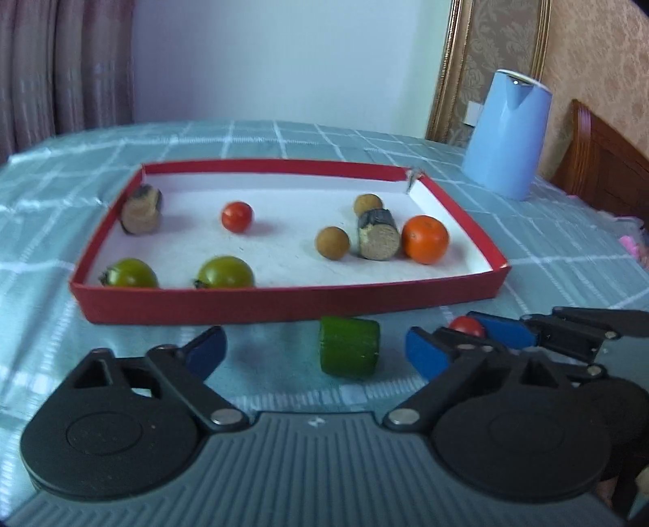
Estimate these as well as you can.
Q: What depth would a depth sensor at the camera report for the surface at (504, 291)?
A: Around 239 mm
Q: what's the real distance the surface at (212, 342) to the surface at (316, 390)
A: Around 63 mm
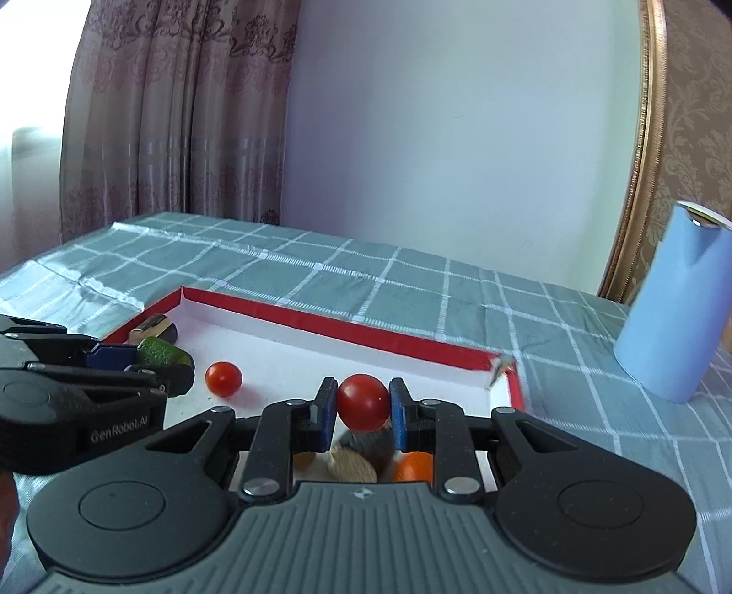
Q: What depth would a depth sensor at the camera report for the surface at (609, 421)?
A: Around 252 mm
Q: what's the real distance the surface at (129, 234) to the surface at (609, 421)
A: Around 785 mm
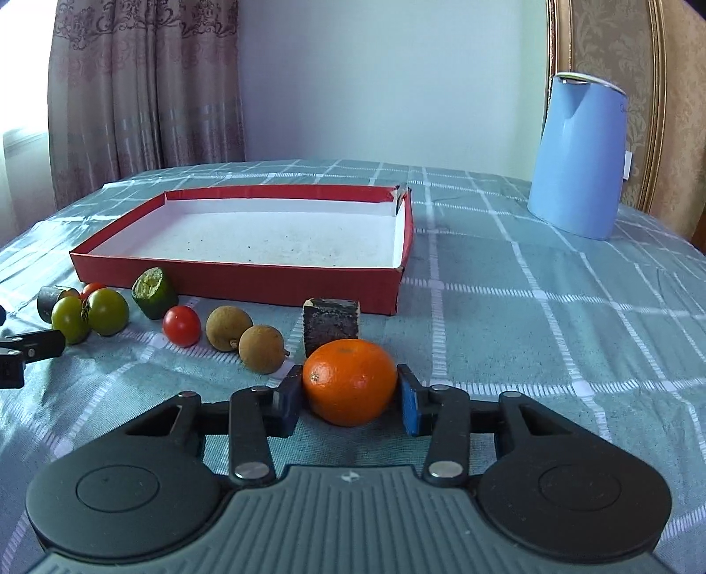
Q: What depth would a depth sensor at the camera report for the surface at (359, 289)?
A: Around 211 mm
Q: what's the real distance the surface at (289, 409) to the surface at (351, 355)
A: Around 34 mm
